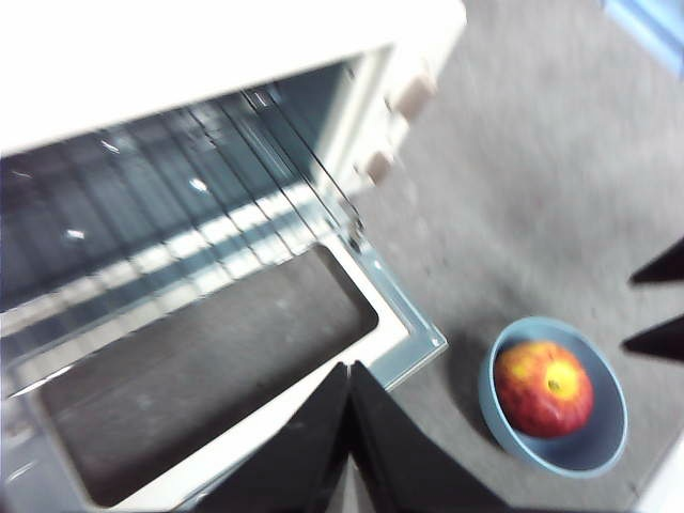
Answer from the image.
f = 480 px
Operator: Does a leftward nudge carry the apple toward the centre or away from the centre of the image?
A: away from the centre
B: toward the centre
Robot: B
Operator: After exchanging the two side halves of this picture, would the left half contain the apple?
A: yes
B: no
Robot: A
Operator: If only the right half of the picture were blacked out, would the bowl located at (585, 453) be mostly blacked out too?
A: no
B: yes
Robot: B
